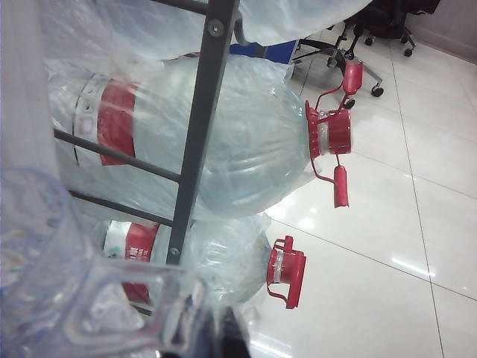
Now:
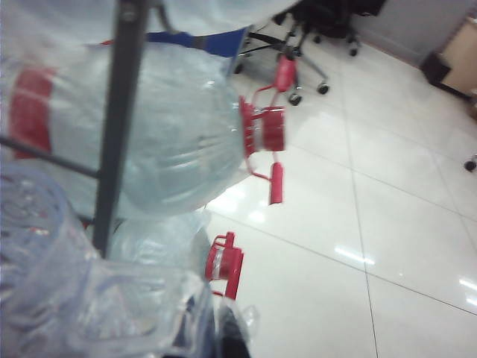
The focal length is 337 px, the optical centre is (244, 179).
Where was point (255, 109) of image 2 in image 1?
[320, 113]
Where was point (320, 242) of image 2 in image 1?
[379, 250]
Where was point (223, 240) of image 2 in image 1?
[283, 244]
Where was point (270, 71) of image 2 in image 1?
[321, 77]
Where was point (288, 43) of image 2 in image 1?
[340, 47]
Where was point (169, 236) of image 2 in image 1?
[232, 238]
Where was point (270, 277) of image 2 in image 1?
[328, 283]
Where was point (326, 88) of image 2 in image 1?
[381, 90]
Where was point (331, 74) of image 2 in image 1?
[385, 76]
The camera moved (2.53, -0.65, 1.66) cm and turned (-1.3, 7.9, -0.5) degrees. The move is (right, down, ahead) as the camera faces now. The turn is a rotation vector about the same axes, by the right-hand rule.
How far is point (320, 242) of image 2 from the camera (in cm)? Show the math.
In image 1: (379, 250)
Lens distortion: small
With the camera's turn undone = (379, 250) rotated by (1.3, -7.9, 0.5) degrees = (327, 240)
Disparity in x = 327 - 320 = 7 px, too small to triangulate
Depth by eye ≈ 118.7 cm
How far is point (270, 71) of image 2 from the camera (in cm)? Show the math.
In image 1: (321, 77)
Lens distortion: small
With the camera's turn undone = (321, 77) rotated by (1.3, -7.9, 0.5) degrees = (275, 71)
Disparity in x = 275 - 270 = 5 px, too small to triangulate
Depth by eye ≈ 211.5 cm
